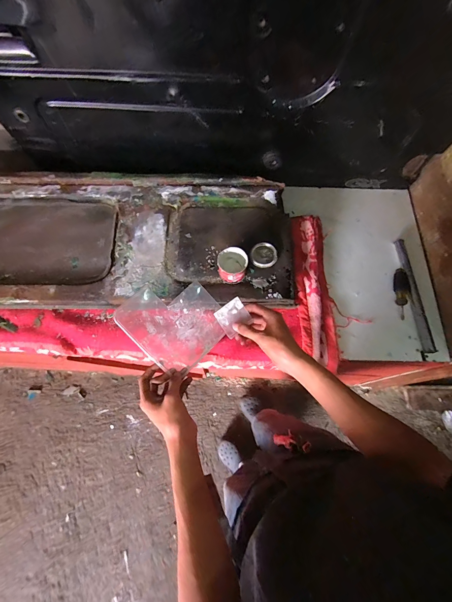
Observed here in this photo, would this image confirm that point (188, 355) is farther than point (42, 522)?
No

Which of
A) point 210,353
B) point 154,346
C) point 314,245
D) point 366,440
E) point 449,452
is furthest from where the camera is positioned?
point 449,452

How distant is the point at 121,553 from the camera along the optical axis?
44.68 inches

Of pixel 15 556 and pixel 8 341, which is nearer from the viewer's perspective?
pixel 8 341

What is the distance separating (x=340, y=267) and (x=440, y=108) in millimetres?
451

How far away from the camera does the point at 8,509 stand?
1191 mm

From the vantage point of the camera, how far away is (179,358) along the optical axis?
0.520 metres

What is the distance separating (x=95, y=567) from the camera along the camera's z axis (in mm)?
1131

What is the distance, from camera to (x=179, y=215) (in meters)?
0.800

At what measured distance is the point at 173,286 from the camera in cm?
73.6

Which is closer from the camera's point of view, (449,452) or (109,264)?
(109,264)

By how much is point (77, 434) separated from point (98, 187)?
106.1cm

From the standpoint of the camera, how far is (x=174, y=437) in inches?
17.04

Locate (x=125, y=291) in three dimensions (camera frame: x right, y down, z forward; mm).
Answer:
(-252, -24, 725)

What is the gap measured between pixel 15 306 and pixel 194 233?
0.493m

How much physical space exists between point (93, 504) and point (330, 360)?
1.160m

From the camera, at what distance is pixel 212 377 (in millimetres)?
1371

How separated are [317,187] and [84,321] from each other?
2.620 feet

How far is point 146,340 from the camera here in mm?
503

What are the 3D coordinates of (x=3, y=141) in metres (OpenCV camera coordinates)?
(-0.748, -0.538, 0.972)

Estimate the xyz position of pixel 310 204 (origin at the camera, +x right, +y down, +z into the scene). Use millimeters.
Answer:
(267, -306, 917)

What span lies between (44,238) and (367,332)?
0.914 metres

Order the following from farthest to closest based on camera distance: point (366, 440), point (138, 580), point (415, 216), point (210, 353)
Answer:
point (138, 580)
point (415, 216)
point (210, 353)
point (366, 440)
